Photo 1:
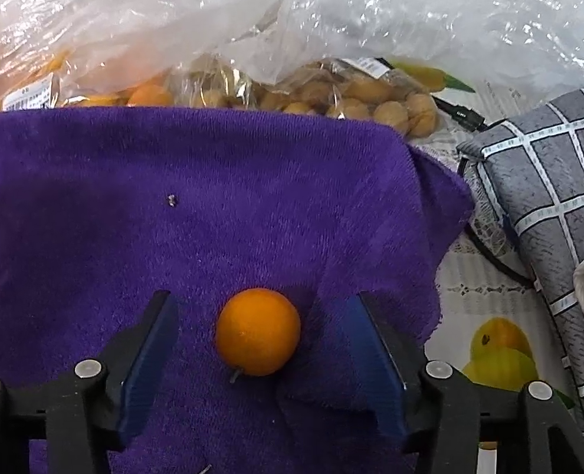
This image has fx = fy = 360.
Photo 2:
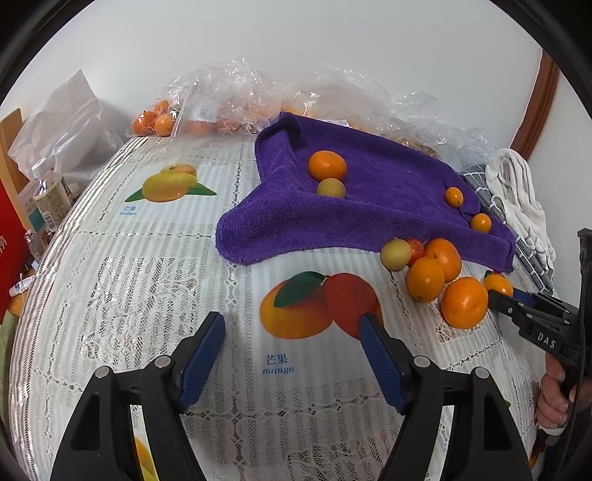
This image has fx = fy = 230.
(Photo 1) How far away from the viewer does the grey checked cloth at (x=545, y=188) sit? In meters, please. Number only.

0.151

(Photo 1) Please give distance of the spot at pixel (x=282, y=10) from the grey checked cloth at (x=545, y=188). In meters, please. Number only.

0.162

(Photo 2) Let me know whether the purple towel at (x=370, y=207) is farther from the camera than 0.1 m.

Yes.

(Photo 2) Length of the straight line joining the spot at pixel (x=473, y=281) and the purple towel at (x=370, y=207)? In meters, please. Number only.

0.102

